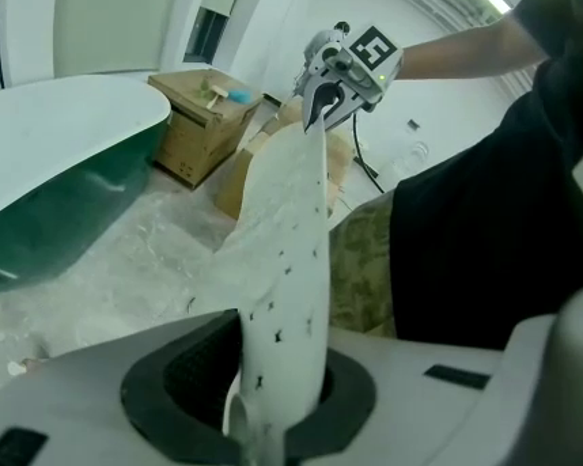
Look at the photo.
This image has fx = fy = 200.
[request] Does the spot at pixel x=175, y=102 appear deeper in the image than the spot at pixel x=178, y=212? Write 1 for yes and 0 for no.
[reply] 0
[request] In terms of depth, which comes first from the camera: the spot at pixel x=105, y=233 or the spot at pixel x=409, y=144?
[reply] In the depth comparison of the spot at pixel x=105, y=233 and the spot at pixel x=409, y=144, the closer one is the spot at pixel x=105, y=233.
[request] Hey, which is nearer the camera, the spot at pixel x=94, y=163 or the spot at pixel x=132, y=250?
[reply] The spot at pixel x=94, y=163 and the spot at pixel x=132, y=250 differ in depth, and the closer of them is the spot at pixel x=94, y=163.
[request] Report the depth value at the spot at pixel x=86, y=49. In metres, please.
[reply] The spot at pixel x=86, y=49 sits 0.469 m from the camera.
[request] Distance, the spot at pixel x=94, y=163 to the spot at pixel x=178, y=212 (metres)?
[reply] The spot at pixel x=94, y=163 and the spot at pixel x=178, y=212 sit about 0.685 m from each other.
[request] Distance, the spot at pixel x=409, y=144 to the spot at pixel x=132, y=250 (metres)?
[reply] A string stretched from the spot at pixel x=409, y=144 to the spot at pixel x=132, y=250 would measure 4.011 m.
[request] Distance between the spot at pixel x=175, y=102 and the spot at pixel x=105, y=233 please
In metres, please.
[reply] As the crow flies, the spot at pixel x=175, y=102 to the spot at pixel x=105, y=233 is 0.755 m.
